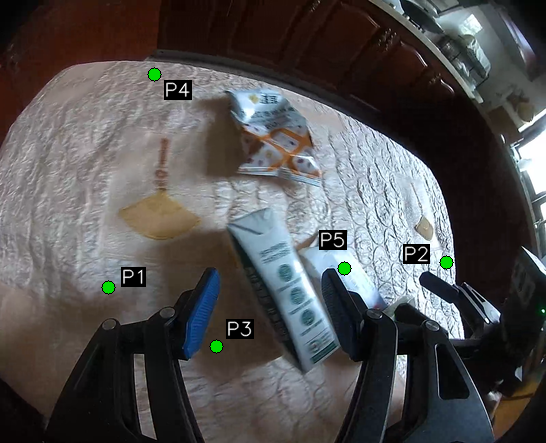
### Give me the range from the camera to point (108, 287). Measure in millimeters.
124 mm

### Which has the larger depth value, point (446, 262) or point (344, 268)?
Point (446, 262)

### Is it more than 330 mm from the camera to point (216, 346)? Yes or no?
No

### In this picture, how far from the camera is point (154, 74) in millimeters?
194 mm

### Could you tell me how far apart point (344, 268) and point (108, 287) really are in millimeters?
208 mm

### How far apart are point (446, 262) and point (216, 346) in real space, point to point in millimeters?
397 mm

